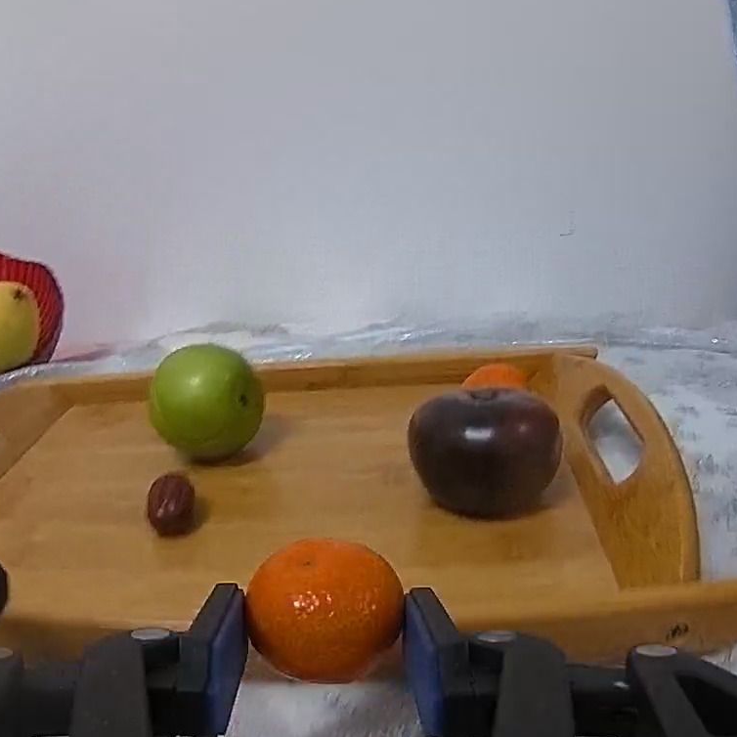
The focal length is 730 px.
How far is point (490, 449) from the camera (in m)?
0.28
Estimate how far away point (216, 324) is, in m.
0.74
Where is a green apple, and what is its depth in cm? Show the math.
Location: (205, 395)
Edge pixels: (206, 343), (206, 460)
Size in pixels = 460 − 343 = 117 px
True size ≈ 5.8 cm
Depth = focal length × true size / size in pixels = 730 × 5.8 / 117 = 36.2 cm
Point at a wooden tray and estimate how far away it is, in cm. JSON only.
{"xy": [596, 571], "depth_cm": 25.6}
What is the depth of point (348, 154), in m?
0.69
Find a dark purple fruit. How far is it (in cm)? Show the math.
Location: (482, 448)
Edge pixels: (410, 453), (560, 453)
Size in pixels = 560 − 410 = 150 px
True size ≈ 6.2 cm
Depth = focal length × true size / size in pixels = 730 × 6.2 / 150 = 30.2 cm
